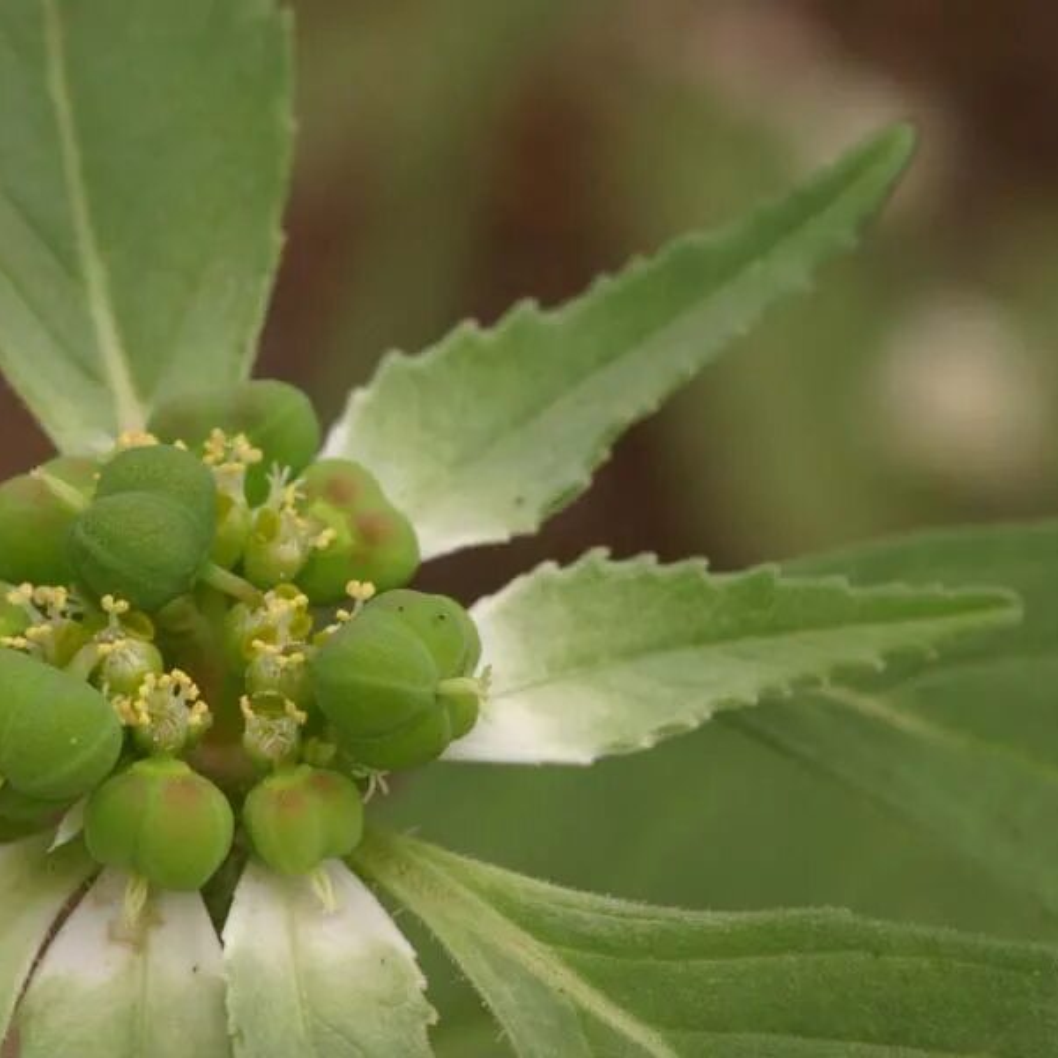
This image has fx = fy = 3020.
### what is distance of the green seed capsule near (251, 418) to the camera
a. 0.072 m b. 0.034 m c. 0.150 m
a

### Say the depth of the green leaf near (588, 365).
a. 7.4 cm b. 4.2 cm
a

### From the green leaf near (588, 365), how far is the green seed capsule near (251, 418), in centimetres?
0.9 cm.

